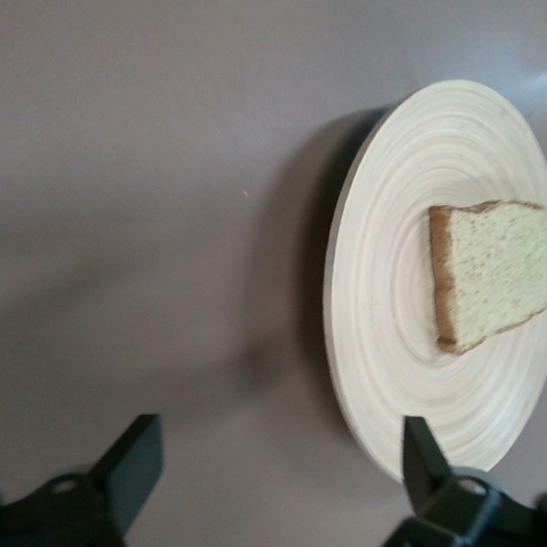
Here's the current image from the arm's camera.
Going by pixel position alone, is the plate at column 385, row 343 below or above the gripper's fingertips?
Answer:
The plate at column 385, row 343 appears above the gripper's fingertips in the photo.
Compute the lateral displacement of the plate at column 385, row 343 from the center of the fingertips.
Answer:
2.5 inches right or so.
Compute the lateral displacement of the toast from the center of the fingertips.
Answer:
6.6 inches right or so.
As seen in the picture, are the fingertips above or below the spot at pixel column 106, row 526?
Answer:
In the picture, the fingertips are above the spot at pixel column 106, row 526.
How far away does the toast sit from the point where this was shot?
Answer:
That's 14.5 inches.
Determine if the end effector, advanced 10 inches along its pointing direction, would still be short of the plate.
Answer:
no
